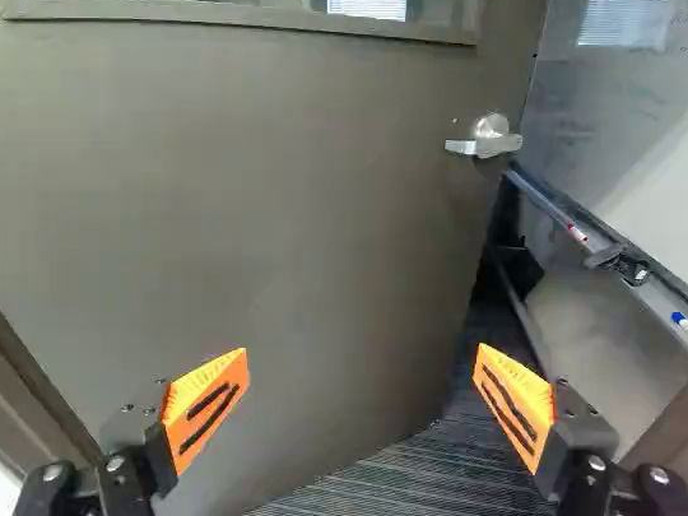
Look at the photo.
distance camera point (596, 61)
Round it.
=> 1.10 m
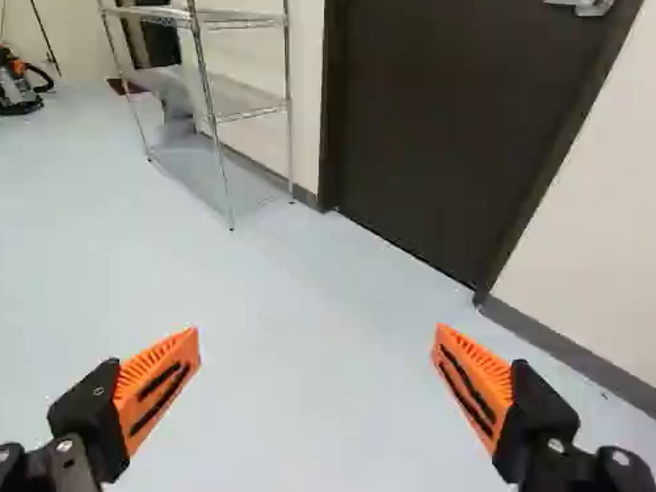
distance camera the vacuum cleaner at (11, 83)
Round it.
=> 2.69 m
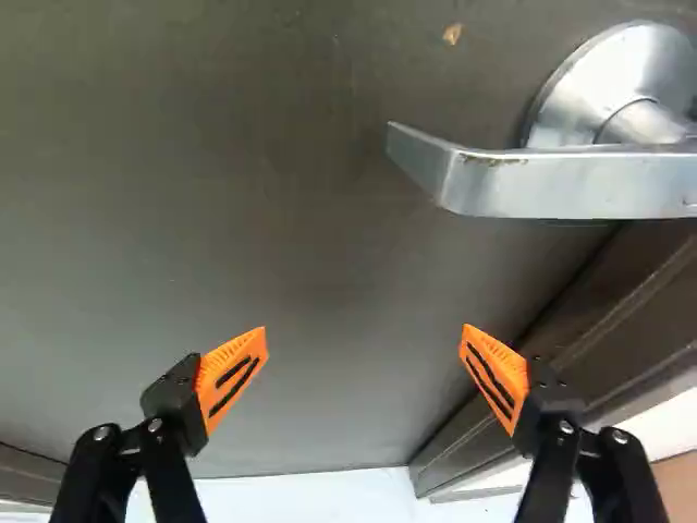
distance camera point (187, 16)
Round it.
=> 0.10 m
